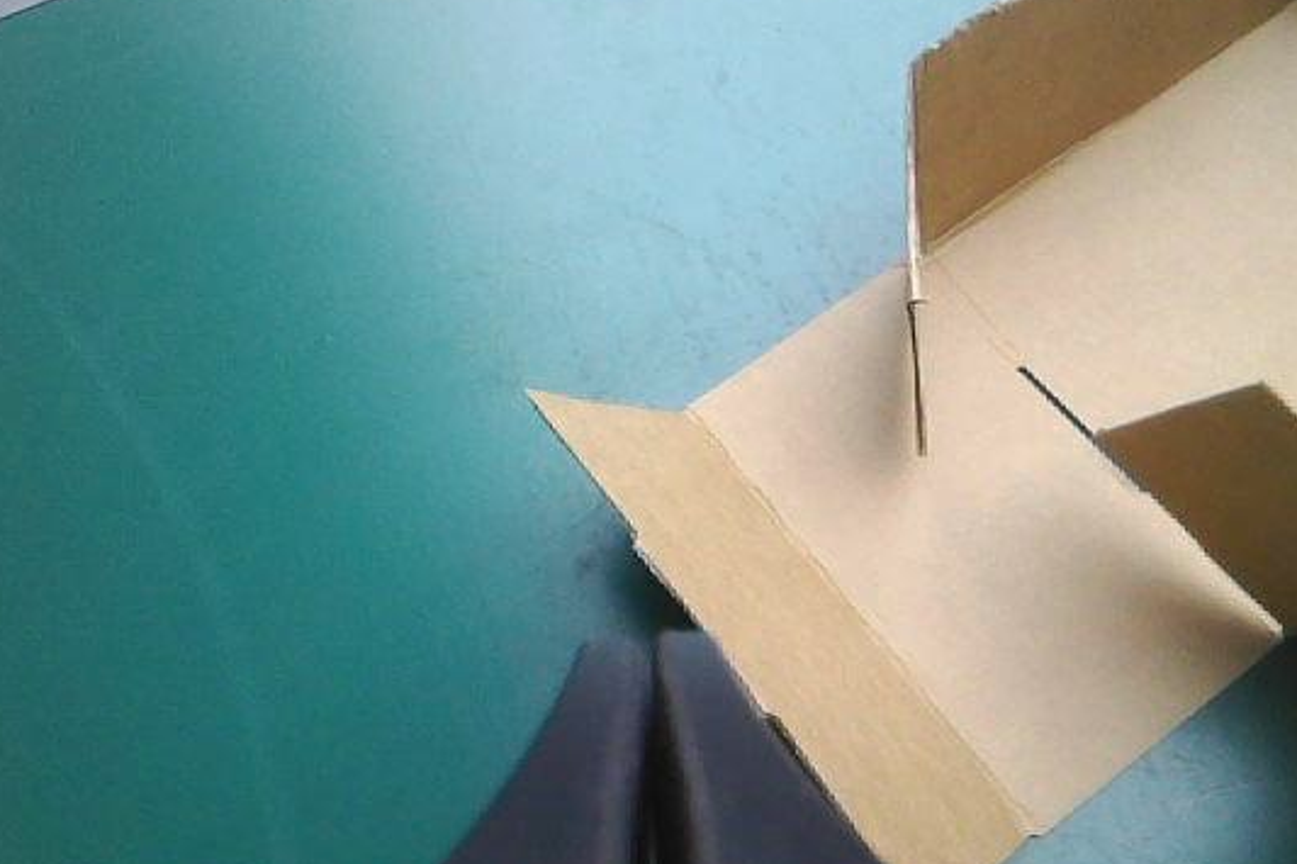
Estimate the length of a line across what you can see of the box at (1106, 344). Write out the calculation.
True span ≈ 20.4 cm
Edge pixels: (920, 59), (1294, 632)
Span in pixels = √((1294 − 920)² + (632 − 59)²) = 684 px
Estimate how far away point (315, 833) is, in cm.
36.4
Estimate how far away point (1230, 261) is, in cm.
41.9
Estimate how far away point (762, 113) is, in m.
0.474
